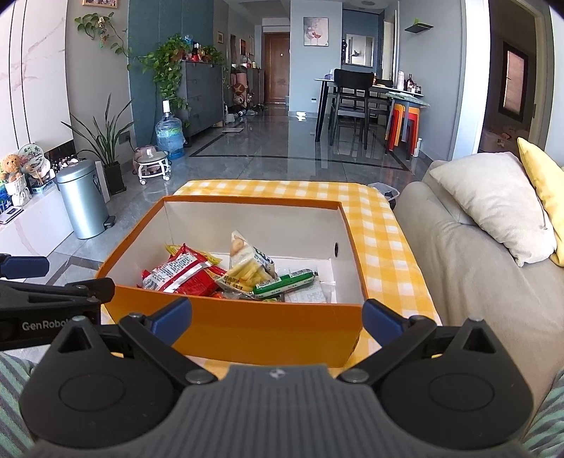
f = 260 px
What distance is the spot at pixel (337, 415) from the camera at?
4 centimeters

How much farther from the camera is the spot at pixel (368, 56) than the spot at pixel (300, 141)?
93 centimeters

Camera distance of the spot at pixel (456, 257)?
53 centimeters

